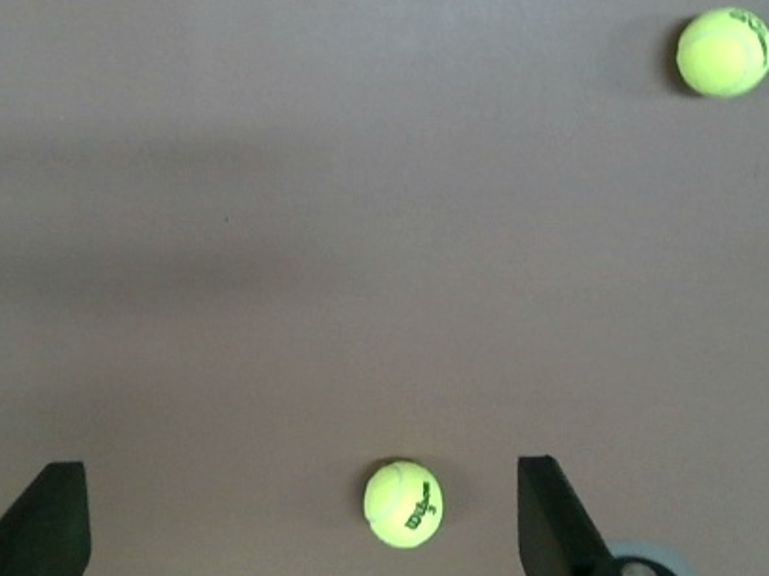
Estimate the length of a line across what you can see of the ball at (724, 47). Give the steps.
Actual span ≈ 6.6 cm
Opposite edges: (724, 8), (724, 97)
Span in the image = 97 − 8 = 89 px
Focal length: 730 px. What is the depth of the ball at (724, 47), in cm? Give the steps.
Distance = focal length × actual span / span in the image = 730 × 6.6 / 89 = 54.1 cm
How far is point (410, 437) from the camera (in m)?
0.654
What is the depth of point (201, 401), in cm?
63.9
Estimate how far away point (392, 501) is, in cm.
61.0
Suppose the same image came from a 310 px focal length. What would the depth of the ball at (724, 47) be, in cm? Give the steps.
Distance = focal length × actual span / span in the image = 310 × 6.6 / 89 = 23.0 cm
